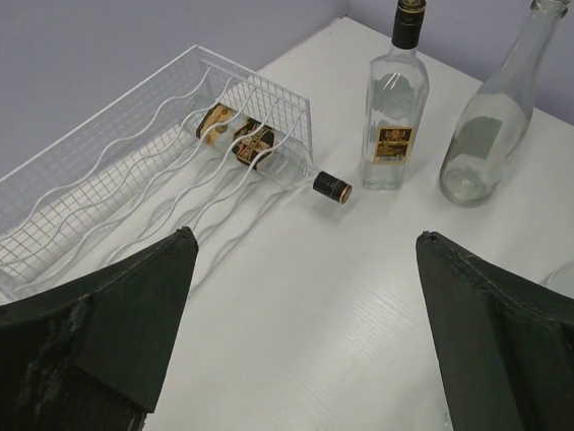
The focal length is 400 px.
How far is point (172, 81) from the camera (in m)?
0.60
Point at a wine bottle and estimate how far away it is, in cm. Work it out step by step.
Pixel: (288, 166)
Edges: (258, 171), (280, 131)
Span in the image = sqrt((280 - 258)^2 + (171 - 131)^2) = 46 px
Real span ≈ 6.5 cm
Depth = focal length * real span / span in the image = 400 * 6.5 / 46 = 56.5 cm
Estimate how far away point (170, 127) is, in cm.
66.1
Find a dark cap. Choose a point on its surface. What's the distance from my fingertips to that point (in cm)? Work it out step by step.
Where the fingertips would meet: at (306, 242), depth ≈ 14.9 cm
Dark cap: at (333, 187), depth ≈ 53.2 cm
Forward = object depth - fingertip depth = 53.2 - 14.9 = 38.3 cm
Right of the fingertips ≈ 2.0 cm
Down from the fingertips ≈ -2.5 cm
Distance = sqrt(forward^2 + right^2 + down^2) = sqrt(38.3^2 + 2.0^2 + (-2.5)^2) = 38.4 cm
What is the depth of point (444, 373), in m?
0.12
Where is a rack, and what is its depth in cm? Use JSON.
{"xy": [121, 179], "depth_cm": 60.3}
